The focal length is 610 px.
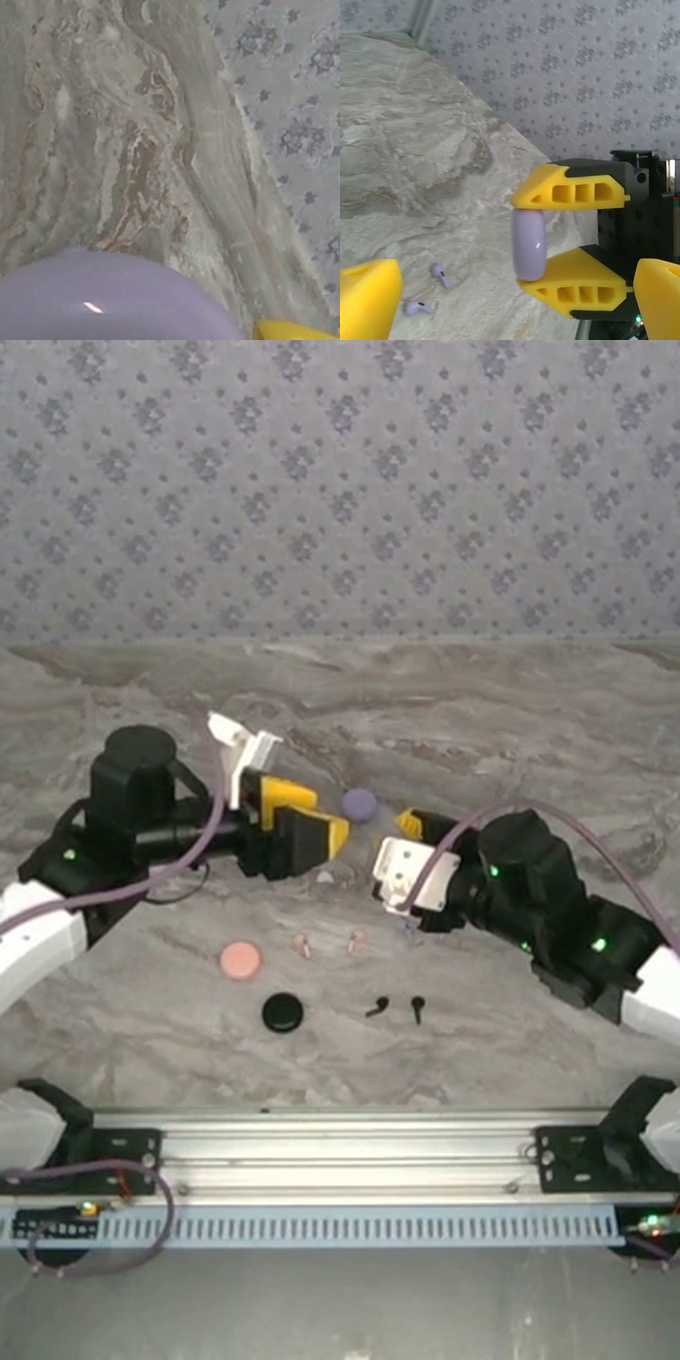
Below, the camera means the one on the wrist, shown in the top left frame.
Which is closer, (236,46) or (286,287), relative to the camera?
(286,287)

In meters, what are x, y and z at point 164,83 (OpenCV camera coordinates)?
(-0.006, -0.080, 0.562)

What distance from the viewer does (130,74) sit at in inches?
20.86

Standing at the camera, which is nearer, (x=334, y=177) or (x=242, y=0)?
(x=334, y=177)

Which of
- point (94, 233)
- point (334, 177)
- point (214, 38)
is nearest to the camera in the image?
point (94, 233)

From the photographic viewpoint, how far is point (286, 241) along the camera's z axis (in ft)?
1.987

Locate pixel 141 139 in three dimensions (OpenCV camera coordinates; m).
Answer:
(-0.025, -0.025, 0.504)

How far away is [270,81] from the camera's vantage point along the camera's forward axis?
0.657m

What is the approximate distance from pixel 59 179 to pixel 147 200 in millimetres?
85

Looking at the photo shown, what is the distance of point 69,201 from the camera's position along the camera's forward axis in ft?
1.370

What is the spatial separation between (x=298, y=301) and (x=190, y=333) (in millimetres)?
520

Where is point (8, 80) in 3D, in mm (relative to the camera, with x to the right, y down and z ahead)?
(-114, -64, 419)

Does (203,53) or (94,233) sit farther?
(203,53)

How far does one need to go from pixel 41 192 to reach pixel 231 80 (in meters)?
0.316

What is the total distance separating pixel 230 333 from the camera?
8.4cm

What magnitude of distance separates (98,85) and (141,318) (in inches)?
16.82

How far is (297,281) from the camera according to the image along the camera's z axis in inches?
23.35

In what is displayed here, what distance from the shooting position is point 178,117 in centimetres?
55.5

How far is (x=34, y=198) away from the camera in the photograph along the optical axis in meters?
0.396

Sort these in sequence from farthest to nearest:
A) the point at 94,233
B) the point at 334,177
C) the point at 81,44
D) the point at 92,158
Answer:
the point at 334,177 > the point at 81,44 > the point at 92,158 > the point at 94,233

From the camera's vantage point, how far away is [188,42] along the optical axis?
625 mm

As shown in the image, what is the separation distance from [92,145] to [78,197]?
0.049m

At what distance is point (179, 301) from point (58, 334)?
1.6 cm
